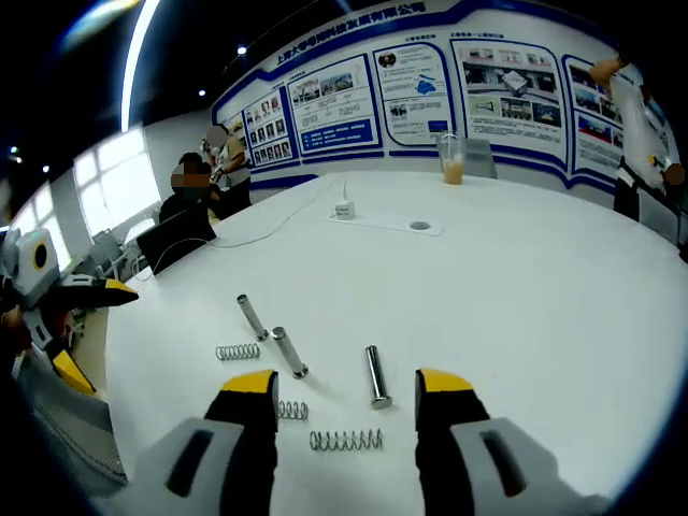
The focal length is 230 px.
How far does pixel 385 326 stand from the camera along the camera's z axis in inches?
8.88

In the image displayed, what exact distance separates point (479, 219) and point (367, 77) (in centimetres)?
215.1

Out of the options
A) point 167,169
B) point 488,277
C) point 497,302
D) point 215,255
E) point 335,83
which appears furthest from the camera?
point 167,169

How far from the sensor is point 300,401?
16.4cm

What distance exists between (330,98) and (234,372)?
2663 mm

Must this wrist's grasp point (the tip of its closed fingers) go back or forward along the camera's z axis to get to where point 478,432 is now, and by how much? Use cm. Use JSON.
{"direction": "back", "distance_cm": 7.7}

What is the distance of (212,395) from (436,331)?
0.237 metres

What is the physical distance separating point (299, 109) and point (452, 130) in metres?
1.841

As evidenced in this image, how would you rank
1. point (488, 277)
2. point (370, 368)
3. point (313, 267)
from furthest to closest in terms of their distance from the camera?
point (313, 267) → point (488, 277) → point (370, 368)

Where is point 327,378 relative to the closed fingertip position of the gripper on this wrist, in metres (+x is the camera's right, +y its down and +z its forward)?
(-0.022, 0.039, 0.057)

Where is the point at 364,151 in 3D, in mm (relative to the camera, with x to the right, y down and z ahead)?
(183, -1230, 2196)

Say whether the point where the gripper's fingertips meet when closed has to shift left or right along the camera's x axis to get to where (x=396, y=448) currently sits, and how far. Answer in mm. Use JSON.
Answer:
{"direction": "right", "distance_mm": 30}

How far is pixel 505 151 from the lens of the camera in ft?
4.516

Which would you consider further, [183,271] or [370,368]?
[183,271]

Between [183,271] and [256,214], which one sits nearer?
[183,271]

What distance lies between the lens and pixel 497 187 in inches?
24.75

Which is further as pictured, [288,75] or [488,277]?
[288,75]

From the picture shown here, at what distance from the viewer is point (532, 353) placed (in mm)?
151

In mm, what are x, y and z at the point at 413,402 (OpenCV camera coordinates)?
(52, 108, 149)

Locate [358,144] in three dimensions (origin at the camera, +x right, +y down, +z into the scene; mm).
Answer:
(115, -1307, 2186)

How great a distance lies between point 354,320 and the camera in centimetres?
24.0

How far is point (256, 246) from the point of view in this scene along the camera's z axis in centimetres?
46.4

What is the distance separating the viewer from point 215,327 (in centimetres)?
25.7

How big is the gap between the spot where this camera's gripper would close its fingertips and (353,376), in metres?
0.065

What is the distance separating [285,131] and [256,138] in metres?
0.735

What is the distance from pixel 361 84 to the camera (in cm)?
172.4

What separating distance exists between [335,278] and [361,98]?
228.9 cm
